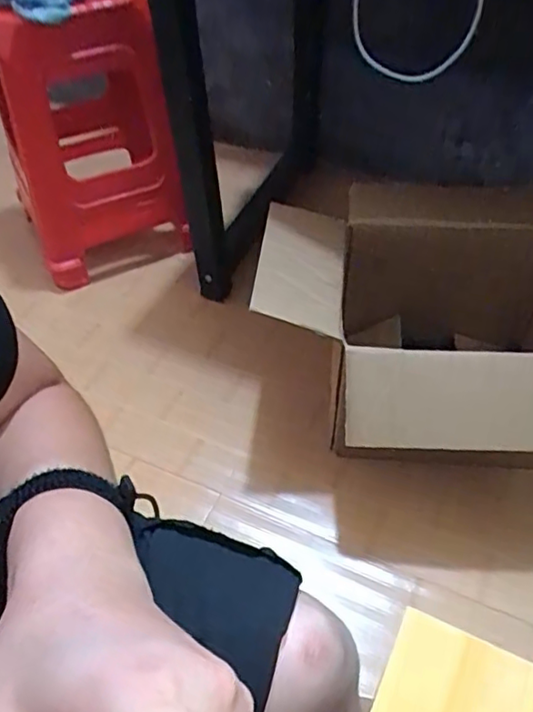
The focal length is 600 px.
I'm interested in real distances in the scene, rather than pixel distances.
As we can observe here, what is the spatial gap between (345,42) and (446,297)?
1.434 feet

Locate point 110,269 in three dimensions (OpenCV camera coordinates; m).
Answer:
(-0.345, -0.189, 1.346)

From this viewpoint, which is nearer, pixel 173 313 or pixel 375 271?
pixel 375 271

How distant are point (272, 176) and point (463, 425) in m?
0.821

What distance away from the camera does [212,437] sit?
41.32 inches

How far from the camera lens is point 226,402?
108.8 cm

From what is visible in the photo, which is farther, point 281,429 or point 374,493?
point 281,429

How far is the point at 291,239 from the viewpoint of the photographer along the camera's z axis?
36.35 inches

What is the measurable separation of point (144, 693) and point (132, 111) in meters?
1.257

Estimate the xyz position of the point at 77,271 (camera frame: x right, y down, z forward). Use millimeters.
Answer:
(-417, -185, 1345)

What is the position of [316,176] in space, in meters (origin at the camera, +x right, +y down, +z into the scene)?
(0.099, -0.359, 1.241)

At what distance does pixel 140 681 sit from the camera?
0.144m

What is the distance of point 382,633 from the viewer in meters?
0.840

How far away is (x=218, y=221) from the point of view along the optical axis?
1.288 meters

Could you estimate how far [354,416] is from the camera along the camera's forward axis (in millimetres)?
813

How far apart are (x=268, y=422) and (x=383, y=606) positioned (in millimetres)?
390

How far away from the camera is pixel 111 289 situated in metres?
1.342

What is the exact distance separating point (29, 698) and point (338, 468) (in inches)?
34.69

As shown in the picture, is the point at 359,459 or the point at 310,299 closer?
the point at 310,299

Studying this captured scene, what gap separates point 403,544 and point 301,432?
271 mm

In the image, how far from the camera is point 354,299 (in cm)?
119.7

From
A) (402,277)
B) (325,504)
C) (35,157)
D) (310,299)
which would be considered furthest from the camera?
(35,157)

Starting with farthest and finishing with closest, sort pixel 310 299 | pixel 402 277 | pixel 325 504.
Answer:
pixel 402 277 > pixel 325 504 > pixel 310 299
